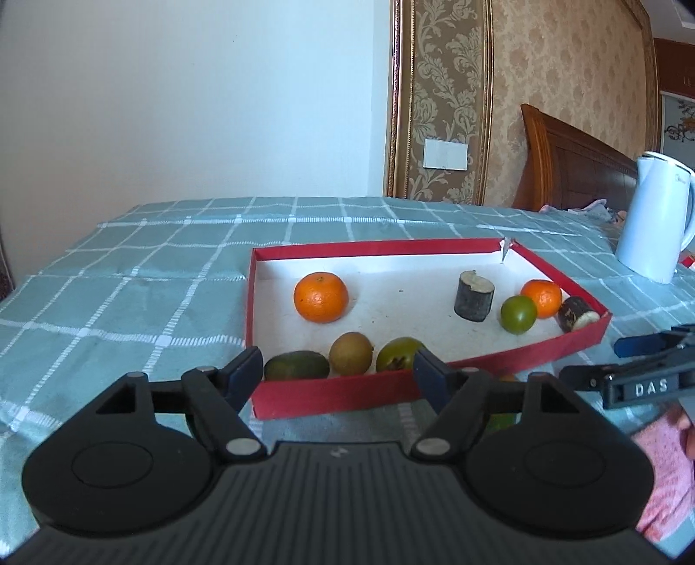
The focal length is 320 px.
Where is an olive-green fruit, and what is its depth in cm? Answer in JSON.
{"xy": [351, 353], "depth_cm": 19.4}
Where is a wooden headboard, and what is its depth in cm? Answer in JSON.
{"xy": [570, 169], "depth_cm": 109.7}
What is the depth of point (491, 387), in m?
0.086
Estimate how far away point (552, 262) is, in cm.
41.9
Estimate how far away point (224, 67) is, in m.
0.684
